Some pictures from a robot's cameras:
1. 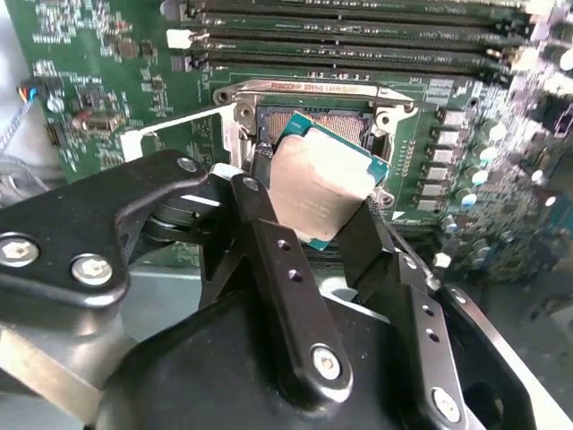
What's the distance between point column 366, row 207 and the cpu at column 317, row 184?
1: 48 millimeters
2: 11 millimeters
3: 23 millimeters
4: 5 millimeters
3: 23 millimeters
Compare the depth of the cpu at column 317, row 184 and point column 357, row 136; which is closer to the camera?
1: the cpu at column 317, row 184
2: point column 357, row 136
1: the cpu at column 317, row 184
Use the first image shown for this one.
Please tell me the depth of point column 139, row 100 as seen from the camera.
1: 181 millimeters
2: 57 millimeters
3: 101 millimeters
1: 181 millimeters
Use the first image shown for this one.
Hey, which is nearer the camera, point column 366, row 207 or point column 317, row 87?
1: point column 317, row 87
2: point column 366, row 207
2: point column 366, row 207
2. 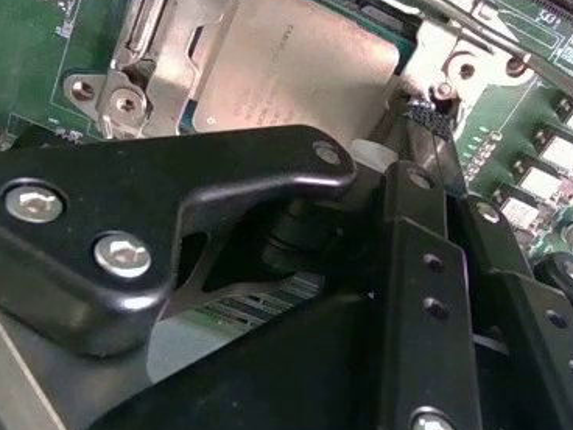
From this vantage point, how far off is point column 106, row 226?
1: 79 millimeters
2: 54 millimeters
1: 79 millimeters
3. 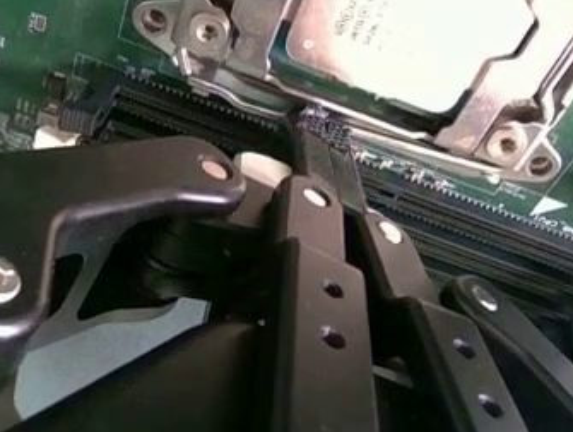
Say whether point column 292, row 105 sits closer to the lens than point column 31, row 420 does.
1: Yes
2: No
2: No
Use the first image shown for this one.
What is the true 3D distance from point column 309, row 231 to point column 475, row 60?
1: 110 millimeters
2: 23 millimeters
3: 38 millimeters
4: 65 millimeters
1: 110 millimeters
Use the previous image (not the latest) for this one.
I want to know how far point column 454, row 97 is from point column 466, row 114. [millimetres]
6 millimeters
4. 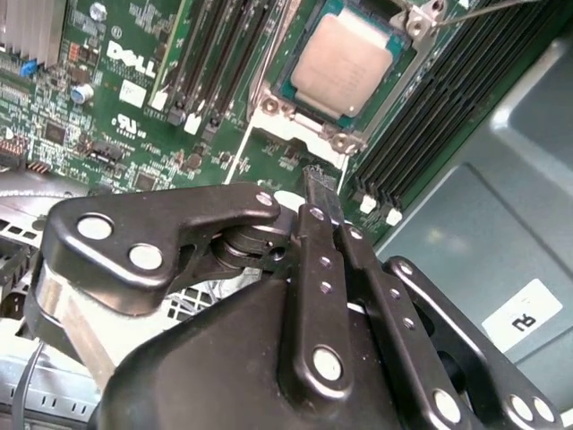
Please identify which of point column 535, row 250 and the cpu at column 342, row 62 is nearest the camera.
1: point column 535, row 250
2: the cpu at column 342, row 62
1: point column 535, row 250
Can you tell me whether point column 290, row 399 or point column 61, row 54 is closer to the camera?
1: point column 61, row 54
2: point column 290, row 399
2: point column 290, row 399
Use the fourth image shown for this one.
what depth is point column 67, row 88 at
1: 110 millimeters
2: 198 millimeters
2: 198 millimeters
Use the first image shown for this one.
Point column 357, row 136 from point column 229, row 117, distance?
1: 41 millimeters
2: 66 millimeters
2: 66 millimeters
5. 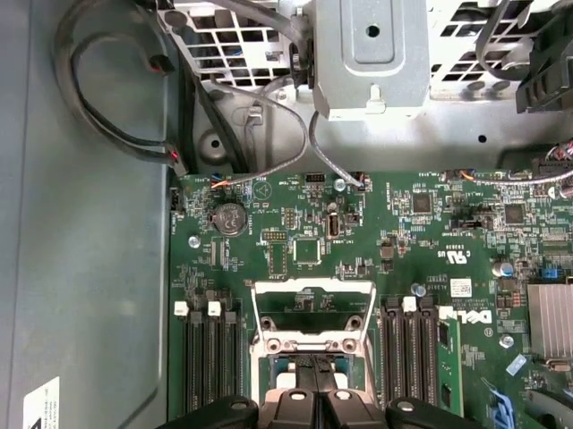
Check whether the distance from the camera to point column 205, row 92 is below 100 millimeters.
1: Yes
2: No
2: No
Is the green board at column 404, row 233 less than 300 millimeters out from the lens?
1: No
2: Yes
2: Yes
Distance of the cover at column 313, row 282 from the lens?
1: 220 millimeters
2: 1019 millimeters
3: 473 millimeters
1: 220 millimeters
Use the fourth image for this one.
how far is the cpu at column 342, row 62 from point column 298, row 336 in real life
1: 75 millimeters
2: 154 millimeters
2: 154 millimeters
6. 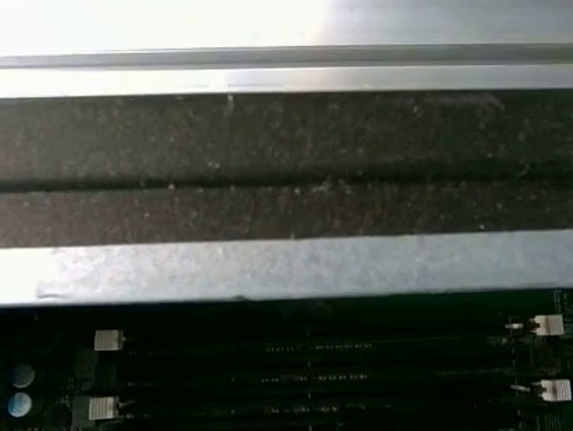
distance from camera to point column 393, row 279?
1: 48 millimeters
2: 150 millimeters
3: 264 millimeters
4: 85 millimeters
1: 48 millimeters
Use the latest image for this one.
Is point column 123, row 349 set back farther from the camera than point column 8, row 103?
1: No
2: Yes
2: Yes
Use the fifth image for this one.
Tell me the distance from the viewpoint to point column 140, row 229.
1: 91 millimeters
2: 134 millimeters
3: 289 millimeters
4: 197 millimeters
4: 197 millimeters
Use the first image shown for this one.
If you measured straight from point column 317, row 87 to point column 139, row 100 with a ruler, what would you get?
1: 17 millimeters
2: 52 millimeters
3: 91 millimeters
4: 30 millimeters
3: 91 millimeters
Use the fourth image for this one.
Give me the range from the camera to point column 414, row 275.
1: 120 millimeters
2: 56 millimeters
1: 120 millimeters
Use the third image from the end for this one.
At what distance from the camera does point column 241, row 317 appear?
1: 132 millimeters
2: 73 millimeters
2: 73 millimeters
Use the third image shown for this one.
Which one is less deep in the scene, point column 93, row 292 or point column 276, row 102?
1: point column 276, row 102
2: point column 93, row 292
2: point column 93, row 292
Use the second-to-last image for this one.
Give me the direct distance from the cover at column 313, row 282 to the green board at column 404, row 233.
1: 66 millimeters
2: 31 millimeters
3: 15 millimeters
1: 66 millimeters
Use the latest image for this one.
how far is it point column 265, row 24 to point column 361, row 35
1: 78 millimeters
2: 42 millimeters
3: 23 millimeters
2: 42 millimeters
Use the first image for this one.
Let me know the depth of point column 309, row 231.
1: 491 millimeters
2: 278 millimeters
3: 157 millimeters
3: 157 millimeters
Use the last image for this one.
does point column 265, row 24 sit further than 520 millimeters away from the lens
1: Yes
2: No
2: No
